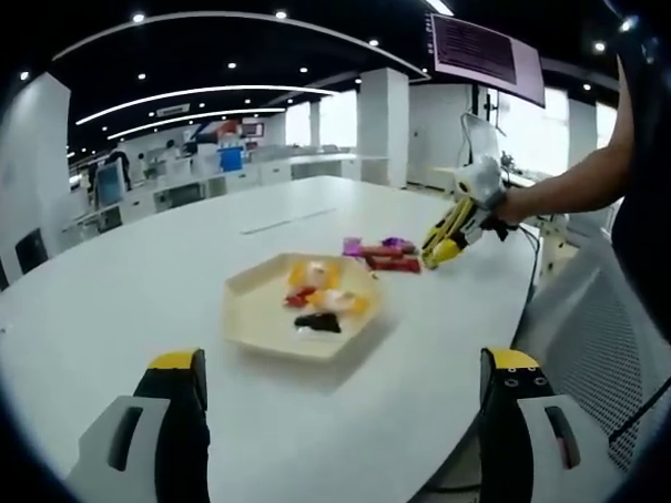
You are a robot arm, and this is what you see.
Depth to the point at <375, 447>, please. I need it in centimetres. 13.8 centimetres
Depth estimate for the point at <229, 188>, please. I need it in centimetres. 224.1 centimetres
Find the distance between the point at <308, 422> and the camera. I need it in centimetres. 16.2 centimetres
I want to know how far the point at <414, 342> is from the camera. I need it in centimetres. 24.5 centimetres
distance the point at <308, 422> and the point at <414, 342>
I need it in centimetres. 14.7 centimetres
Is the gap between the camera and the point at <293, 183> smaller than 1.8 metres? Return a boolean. True
